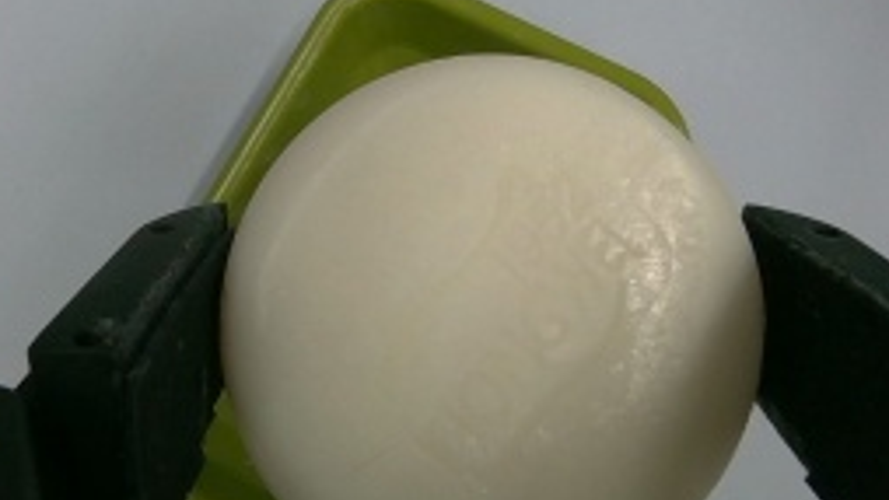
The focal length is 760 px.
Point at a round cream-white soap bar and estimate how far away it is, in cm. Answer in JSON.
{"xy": [491, 305], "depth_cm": 8.0}
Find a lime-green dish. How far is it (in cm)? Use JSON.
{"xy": [397, 22], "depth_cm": 19.0}
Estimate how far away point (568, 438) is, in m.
0.08
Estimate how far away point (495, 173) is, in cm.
8.2
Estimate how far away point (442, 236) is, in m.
0.08
